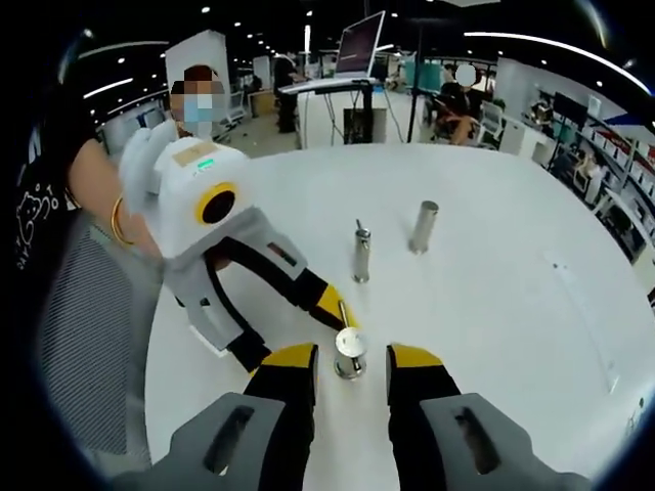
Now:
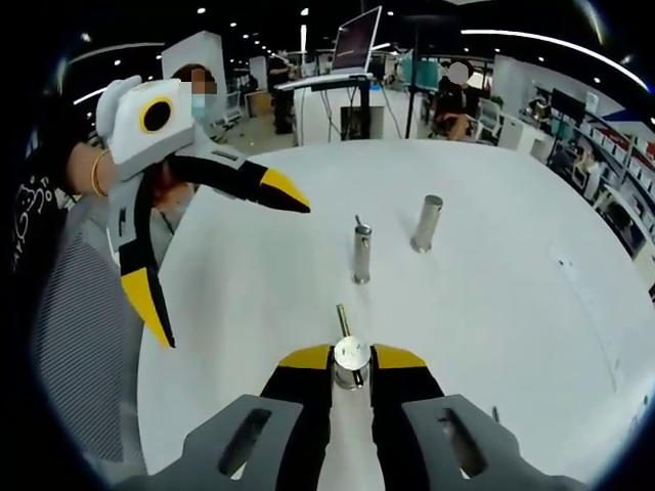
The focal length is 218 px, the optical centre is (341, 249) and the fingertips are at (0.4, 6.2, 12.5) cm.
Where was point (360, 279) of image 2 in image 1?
[360, 278]
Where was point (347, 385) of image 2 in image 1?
[346, 375]
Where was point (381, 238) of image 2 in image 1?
[380, 240]
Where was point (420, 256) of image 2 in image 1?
[416, 257]
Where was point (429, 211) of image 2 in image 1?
[425, 215]
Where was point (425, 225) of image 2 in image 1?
[421, 228]
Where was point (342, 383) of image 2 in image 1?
[342, 373]
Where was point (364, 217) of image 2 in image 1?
[365, 220]
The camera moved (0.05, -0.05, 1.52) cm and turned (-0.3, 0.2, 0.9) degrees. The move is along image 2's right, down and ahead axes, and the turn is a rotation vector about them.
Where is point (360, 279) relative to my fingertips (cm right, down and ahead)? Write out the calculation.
Match in image 1: (360, 278)
Lens distortion: small
With the camera's turn undone = (360, 278) rotated by (0.3, -0.2, -0.9) degrees = (360, 277)
Parallax in y = 277 - 279 = -2 px, too small to triangulate
Depth by eye ~ 20.4 cm
Right of the camera = (x - centre x) * depth / focal length = (360 - 341) * 20.4 / 218 = 1.8 cm
Down from the camera = (y - centre y) * depth / focal length = (279 - 249) * 20.4 / 218 = 2.8 cm
From the fingertips = (right, down, depth) - fingertips = (1.8, 2.8, 20.4) - (0.4, 6.2, 12.5) = (1.4, -3.4, 7.9) cm
Is that point where the fingertips would close? no
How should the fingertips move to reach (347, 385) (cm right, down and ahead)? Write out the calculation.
Match in image 1: (346, 375)
Lens distortion: too large to triangulate
Depth by eye ~ 13.2 cm
Right of the camera ~ 0.4 cm
Down from the camera ~ 9.6 cm
From the fingertips = (right, down, depth) - fingertips = (0.4, 9.6, 13.2) - (0.4, 6.2, 12.5) = (0.0, 3.4, 0.7) cm
Is that point where the fingertips would close? no
